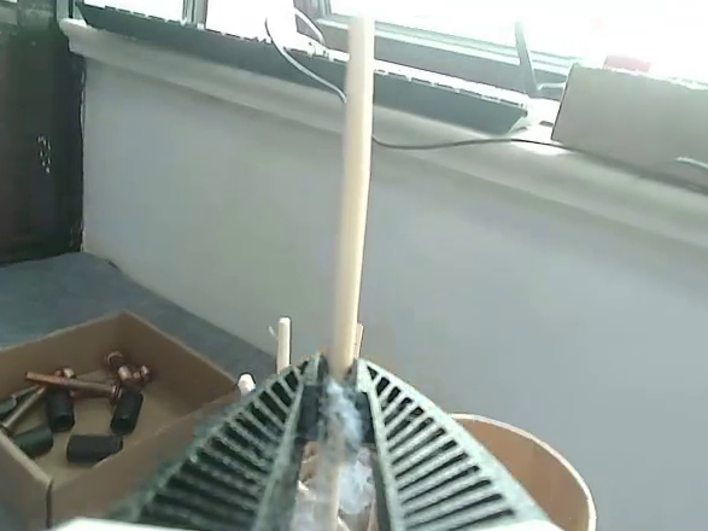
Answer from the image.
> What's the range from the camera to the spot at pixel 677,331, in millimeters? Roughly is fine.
366 millimetres.
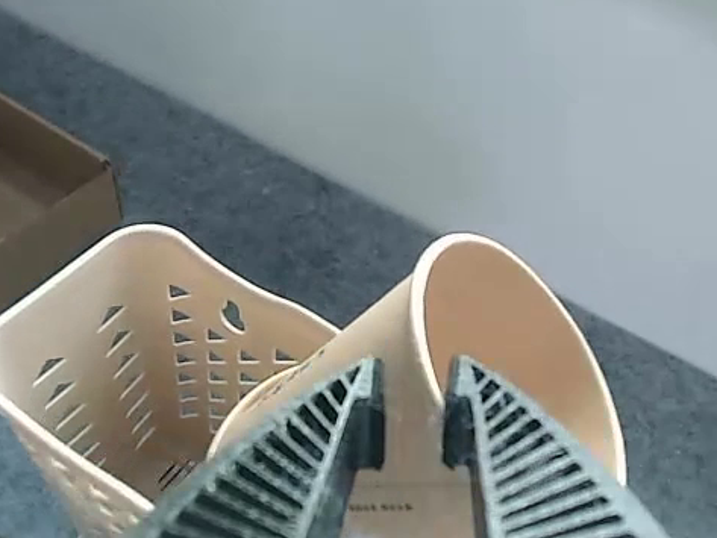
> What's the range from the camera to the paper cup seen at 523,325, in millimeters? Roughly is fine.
181 millimetres.
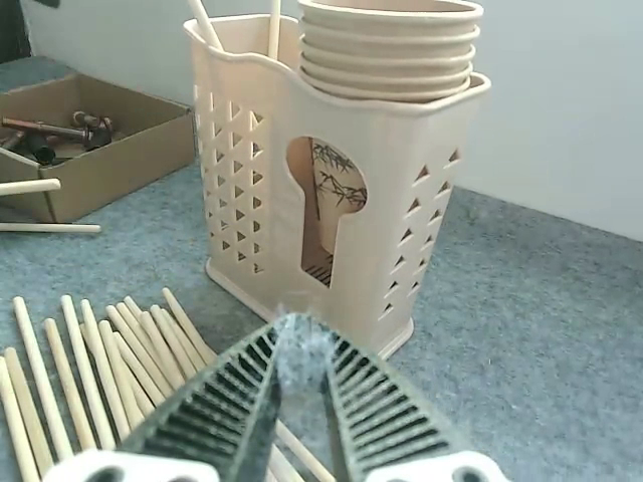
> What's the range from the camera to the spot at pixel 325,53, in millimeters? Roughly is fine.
169 millimetres.
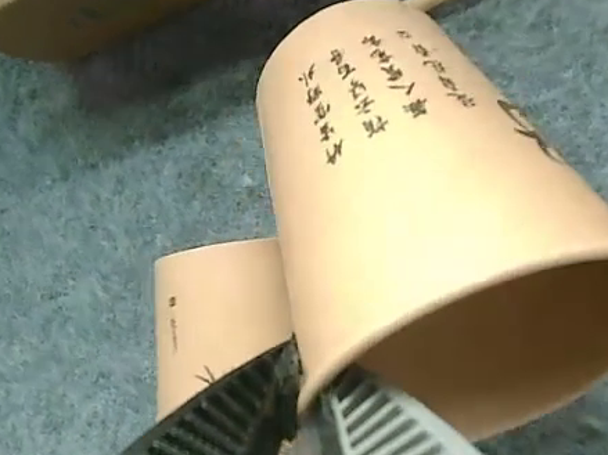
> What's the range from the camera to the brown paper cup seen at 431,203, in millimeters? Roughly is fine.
106 millimetres.
